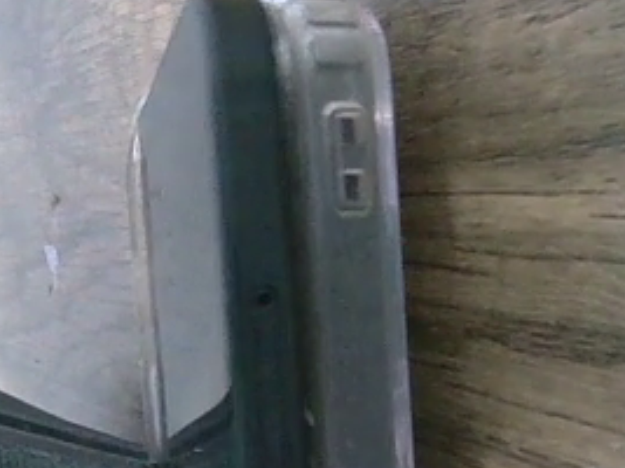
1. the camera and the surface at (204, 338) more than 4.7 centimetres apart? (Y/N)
Y
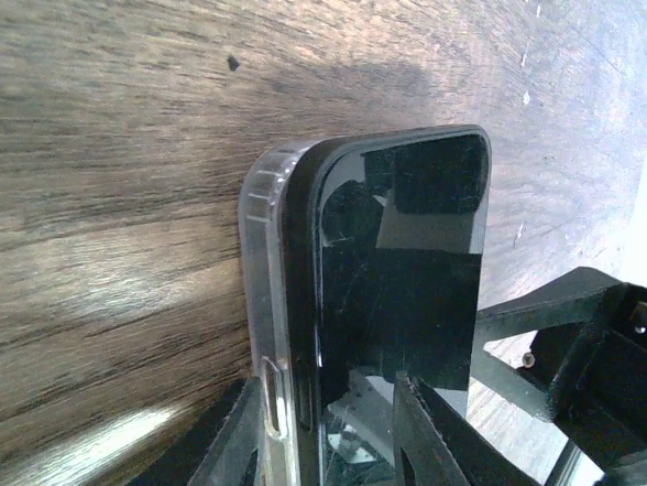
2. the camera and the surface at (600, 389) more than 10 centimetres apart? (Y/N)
Y
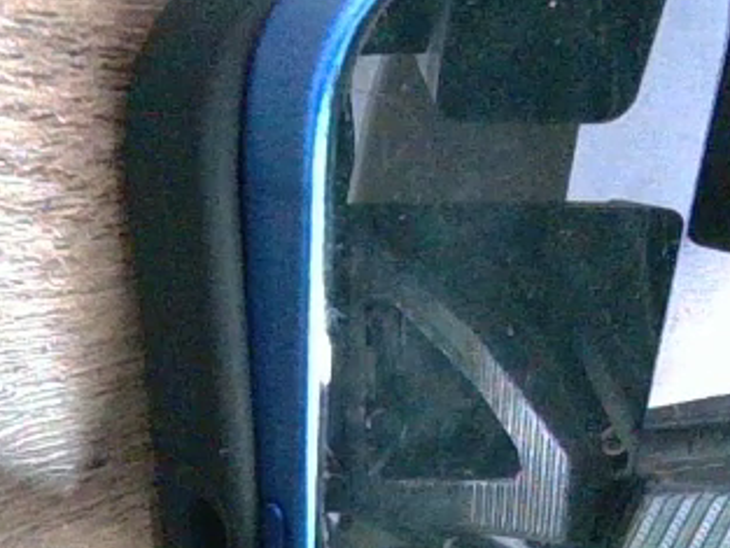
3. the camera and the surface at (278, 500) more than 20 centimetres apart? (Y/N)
N
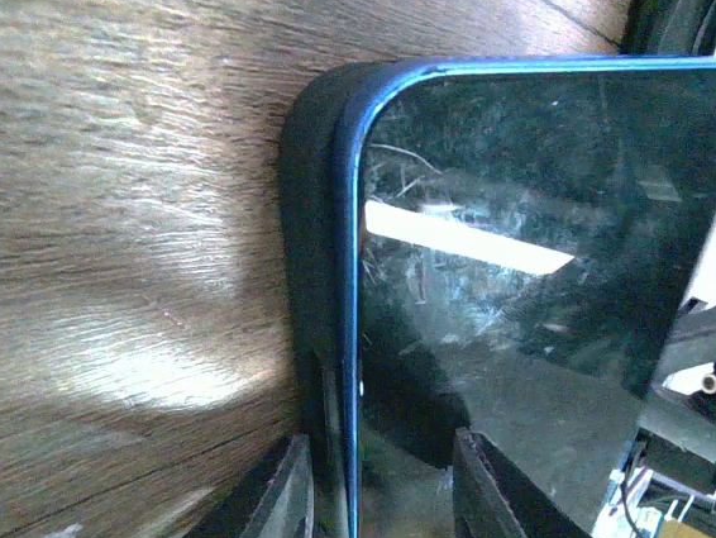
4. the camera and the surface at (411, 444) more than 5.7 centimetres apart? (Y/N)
Y
